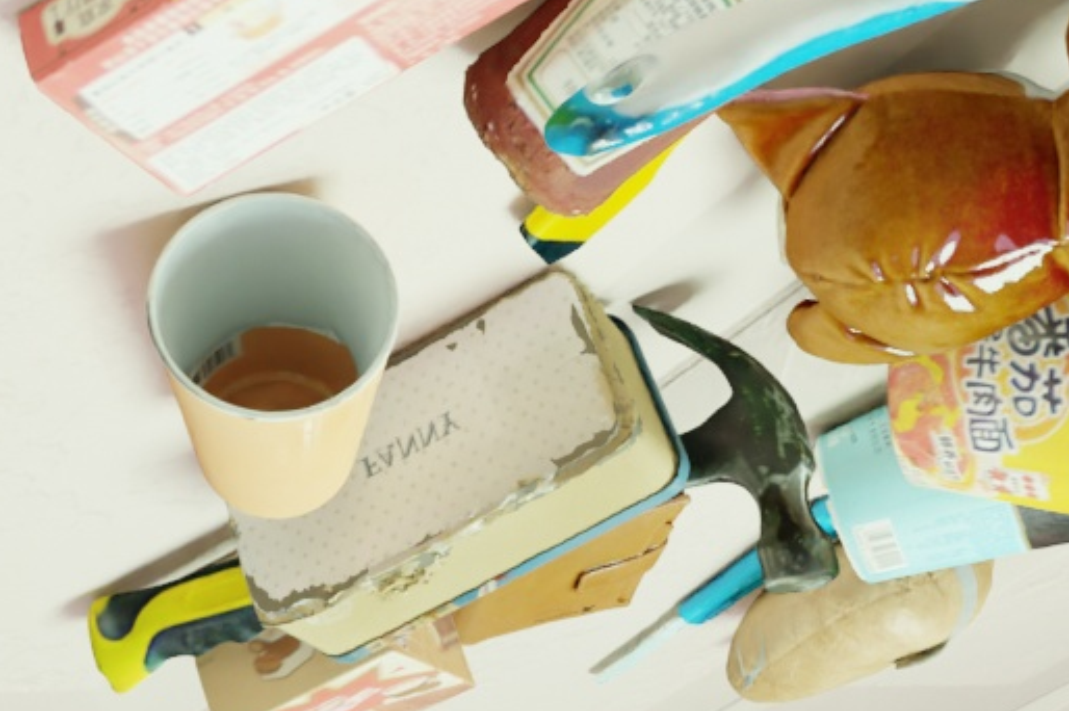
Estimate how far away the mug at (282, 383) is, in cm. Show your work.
Edge pixels: (272, 190), (272, 519)
Actual size across the line of sight ≈ 11.1 cm
Size in pixels = 519 - 190 = 329 px
Focal length ≈ 1910 px
Distance from the camera = focal length * actual size / size in pixels = 1910 * 11.1 / 329 = 64.4 cm
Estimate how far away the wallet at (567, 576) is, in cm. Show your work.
Edge pixels: (450, 620), (687, 502)
Actual size across the line of sight ≈ 13.3 cm
Size in pixels = sqrt((687 - 450)^2 + (620 - 502)^2) = 265 px
Distance from the camera = focal length * actual size / size in pixels = 1910 * 13.3 / 265 = 95.9 cm
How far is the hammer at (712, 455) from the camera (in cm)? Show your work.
Edge pixels: (86, 624), (823, 511)
Actual size across the line of sight ≈ 30.9 cm
Size in pixels = sqrt((823 - 86)^2 + (624 - 511)^2) = 746 px
Distance from the camera = focal length * actual size / size in pixels = 1910 * 30.9 / 746 = 79.1 cm
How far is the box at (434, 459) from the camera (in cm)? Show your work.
Edge pixels: (244, 578), (647, 371)
Actual size across the line of sight ≈ 17.4 cm
Size in pixels = sqrt((647 - 244)^2 + (578 - 371)^2) = 453 px
Distance from the camera = focal length * actual size / size in pixels = 1910 * 17.4 / 453 = 73.4 cm
